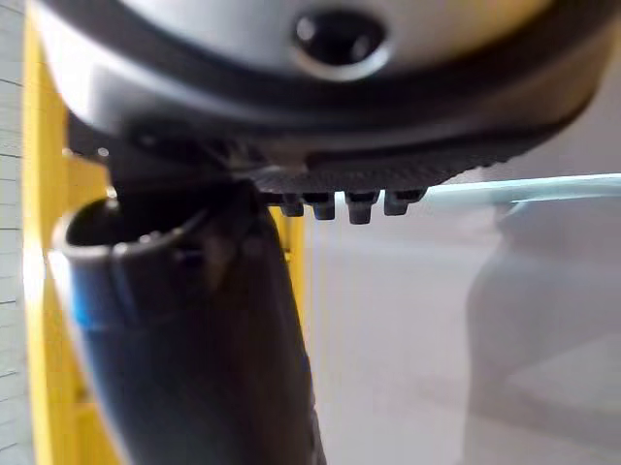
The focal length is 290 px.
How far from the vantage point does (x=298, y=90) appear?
7.4cm

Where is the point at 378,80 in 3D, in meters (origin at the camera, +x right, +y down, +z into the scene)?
(0.016, -0.041, 0.077)

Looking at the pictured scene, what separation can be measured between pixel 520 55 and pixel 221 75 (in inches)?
2.88

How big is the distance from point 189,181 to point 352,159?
4.0 cm

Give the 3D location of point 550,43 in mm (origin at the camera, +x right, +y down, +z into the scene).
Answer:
(57, -47, 70)

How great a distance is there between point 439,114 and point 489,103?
0.012m

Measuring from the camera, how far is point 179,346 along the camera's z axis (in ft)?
0.160

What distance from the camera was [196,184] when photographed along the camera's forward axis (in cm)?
6.4

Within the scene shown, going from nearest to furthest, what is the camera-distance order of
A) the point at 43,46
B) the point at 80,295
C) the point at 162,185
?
the point at 80,295 < the point at 162,185 < the point at 43,46

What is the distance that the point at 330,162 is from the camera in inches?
3.05

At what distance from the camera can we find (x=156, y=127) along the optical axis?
0.061 m

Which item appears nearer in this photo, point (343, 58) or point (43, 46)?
point (343, 58)

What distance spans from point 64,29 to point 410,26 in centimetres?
7.9

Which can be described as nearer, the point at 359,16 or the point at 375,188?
the point at 359,16

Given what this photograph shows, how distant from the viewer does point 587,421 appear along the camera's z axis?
178 mm

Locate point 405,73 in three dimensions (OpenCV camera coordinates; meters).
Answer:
(0.023, -0.043, 0.077)

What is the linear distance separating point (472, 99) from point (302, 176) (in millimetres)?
49

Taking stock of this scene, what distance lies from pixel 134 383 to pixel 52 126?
176mm

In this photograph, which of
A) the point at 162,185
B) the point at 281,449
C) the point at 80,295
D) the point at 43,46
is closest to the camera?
the point at 80,295

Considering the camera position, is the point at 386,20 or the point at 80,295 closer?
the point at 80,295

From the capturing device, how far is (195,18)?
6.8cm

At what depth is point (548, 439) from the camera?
0.621ft

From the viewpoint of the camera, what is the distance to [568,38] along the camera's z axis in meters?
0.066
